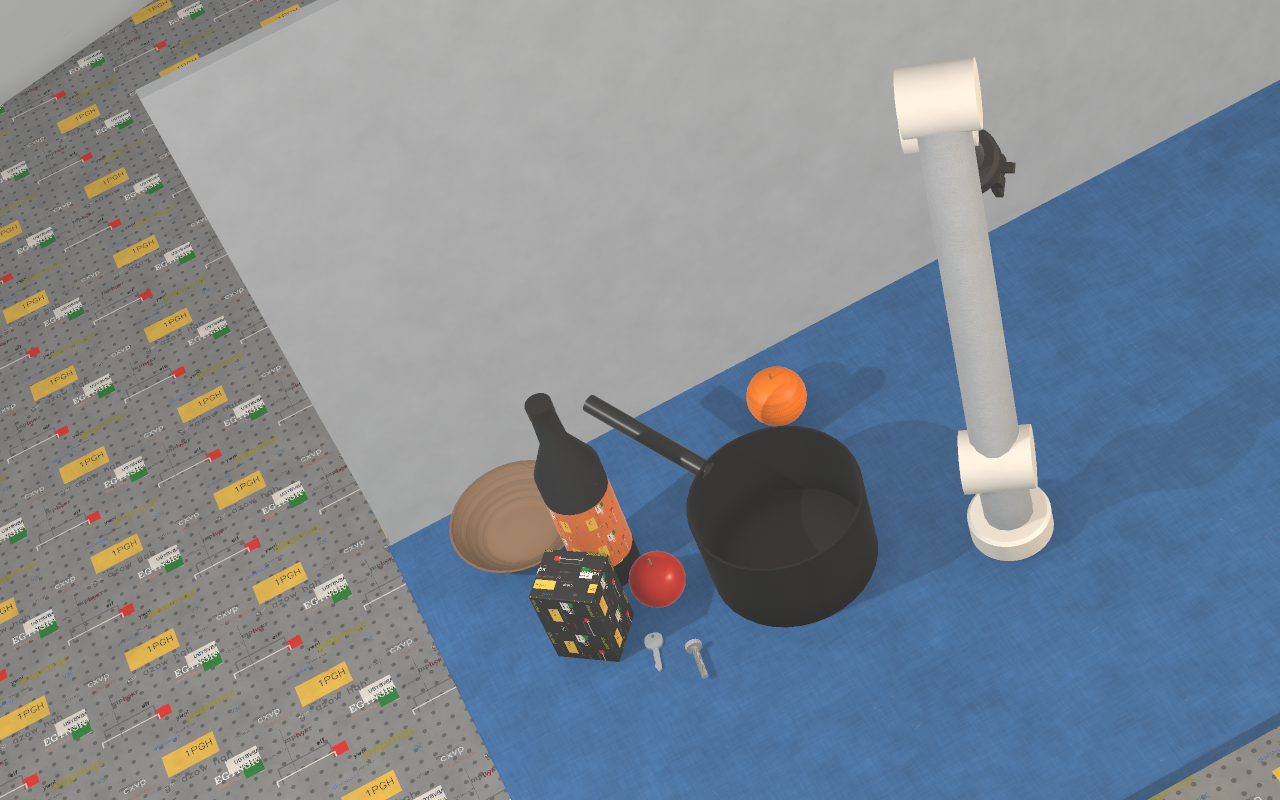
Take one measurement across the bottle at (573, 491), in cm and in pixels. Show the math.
Physical size: about 7.5 cm
Edge pixels: (545, 504), (607, 477)
Size in pixels = sqrt((607 - 545)^2 + (504 - 477)^2) = 68 px
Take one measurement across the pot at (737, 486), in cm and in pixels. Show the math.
Physical size: about 17.8 cm
Edge pixels: (688, 522), (815, 430)
Size in pixels = sqrt((815 - 688)^2 + (522 - 430)^2) = 157 px
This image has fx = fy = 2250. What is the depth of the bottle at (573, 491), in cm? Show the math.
Depth = focal length * physical size / size in pixels = 2250 * 7.5 / 68 = 248.2 cm
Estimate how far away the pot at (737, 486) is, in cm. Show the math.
Depth = focal length * physical size / size in pixels = 2250 * 17.8 / 157 = 255.1 cm
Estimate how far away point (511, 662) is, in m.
2.576
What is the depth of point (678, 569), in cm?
254.4
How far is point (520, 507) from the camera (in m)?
2.714
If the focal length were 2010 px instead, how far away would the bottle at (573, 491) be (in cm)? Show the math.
Depth = focal length * physical size / size in pixels = 2010 * 7.5 / 68 = 221.7 cm
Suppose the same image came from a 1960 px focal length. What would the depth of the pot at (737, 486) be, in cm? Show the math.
Depth = focal length * physical size / size in pixels = 1960 * 17.8 / 157 = 222.2 cm
